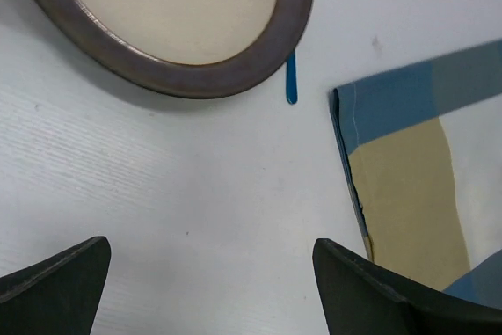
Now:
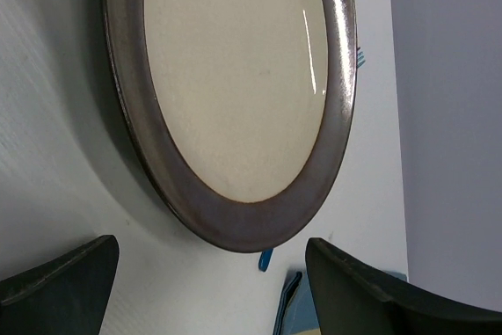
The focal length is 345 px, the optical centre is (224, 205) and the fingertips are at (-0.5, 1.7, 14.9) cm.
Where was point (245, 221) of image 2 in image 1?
[231, 72]
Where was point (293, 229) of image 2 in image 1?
[281, 56]
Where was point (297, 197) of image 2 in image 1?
[280, 28]
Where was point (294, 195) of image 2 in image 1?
[276, 28]
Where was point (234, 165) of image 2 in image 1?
[207, 38]
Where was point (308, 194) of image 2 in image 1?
[289, 20]
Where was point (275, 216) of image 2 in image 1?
[262, 55]
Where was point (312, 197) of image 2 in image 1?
[294, 20]
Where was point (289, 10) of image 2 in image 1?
out of view
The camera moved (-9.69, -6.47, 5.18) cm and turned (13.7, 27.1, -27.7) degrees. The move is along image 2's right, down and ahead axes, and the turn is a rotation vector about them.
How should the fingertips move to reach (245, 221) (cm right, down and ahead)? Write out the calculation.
Match in image 1: (231, 72)
Lens distortion: small
Without the rotation = (231, 72) rotated by (-13.7, -27.1, 27.7) degrees = (113, 132)
Parallax in x = 113 − 245 = -132 px
Pixels from centre = 113 − 224 = -111 px
Depth = (focal length × move right − pixels from centre × move ahead) / parallax = (345 × (-9.69) − (-111) × 5.18) / (-132) = (-3343.05 − (-574.98)) / (-132) = -2768.07 / (-132) = 21.0 cm
Right of the camera = (x − centre x) × depth / focal length = (245 − 224) × 21.0 / 345 = 1.3 cm
Down from the camera = (y − centre y) × depth / focal length = (221 − 205) × 21.0 / 345 = 1.0 cm
Offset = (right, down, depth) − fingertips = (1.3, 1.0, 21.0) − (-0.5, 1.7, 14.9) = (1.8, -0.7, 6.1) cm
Between the fingers? no
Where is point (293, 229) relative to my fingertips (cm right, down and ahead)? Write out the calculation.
Match in image 1: (281, 56)
Lens distortion: small
Without the rotation = (281, 56) rotated by (-13.7, -27.1, 27.7) degrees = (162, 147)
Parallax in x = 162 − 293 = -131 px
Pixels from centre = 162 − 224 = -62 px
Depth = (focal length × move right − pixels from centre × move ahead) / parallax = (345 × (-9.69) − (-62) × 5.18) / (-131) = (-3343.05 − (-321.16)) / (-131) = -3021.89 / (-131) = 23.1 cm
Right of the camera = (x − centre x) × depth / focal length = (293 − 224) × 23.1 / 345 = 4.6 cm
Down from the camera = (y − centre y) × depth / focal length = (229 − 205) × 23.1 / 345 = 1.6 cm
Offset = (right, down, depth) − fingertips = (4.6, 1.6, 23.1) − (-0.5, 1.7, 14.9) = (5.1, -0.1, 8.2) cm
Between the fingers? no
